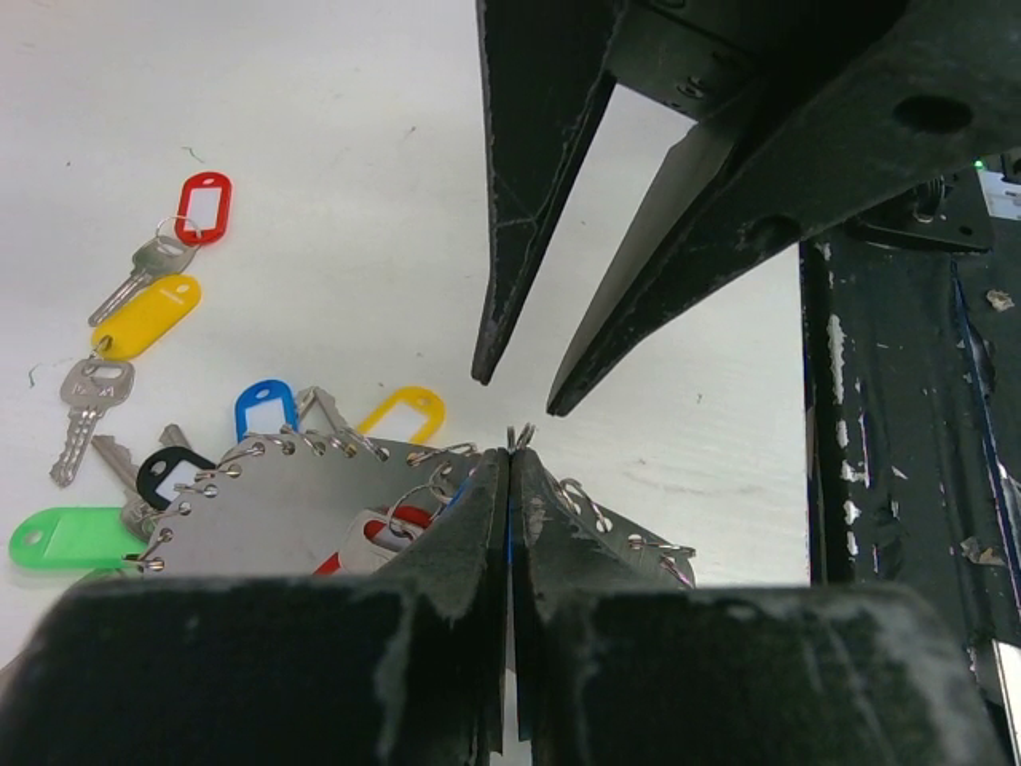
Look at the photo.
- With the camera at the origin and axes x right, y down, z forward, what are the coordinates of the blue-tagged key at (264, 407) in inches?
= (-3.9, 0.4, 9.3)
